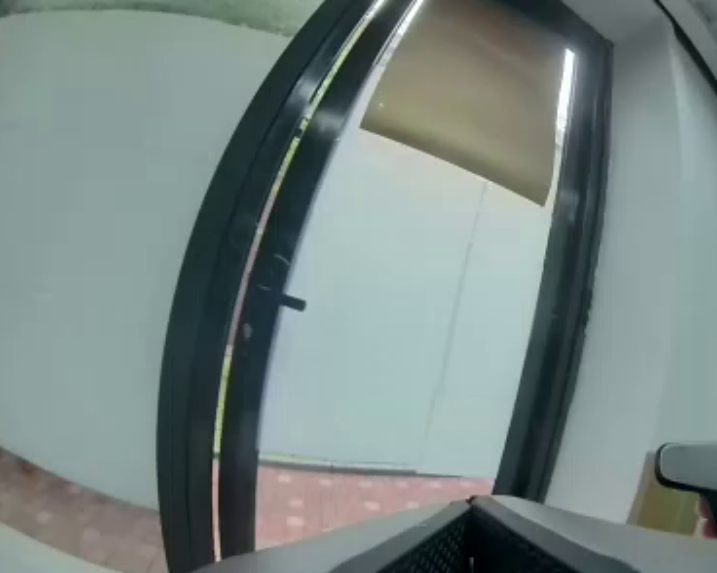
> Is the handle at 289,301 at a shallower depth than the surface at 507,201? Yes or no?
Yes.
> I'd like to know the distance between the surface at 622,193 and the surface at 423,127. In m, please.
roughly 0.648 meters
> How far is the handle at 289,301 away from the surface at 400,125, in m?
My estimate is 0.539 meters.
> In this picture, how far from the camera is the surface at 378,232, in m?
It's roughly 0.738 meters from the lens.
> Which one is deeper in the image, the surface at 622,193 or the surface at 493,86?
It would be the surface at 493,86.
> Estimate how far the surface at 378,232 lies from the surface at 507,201 in the physical scene. In m, please.
0.401 meters
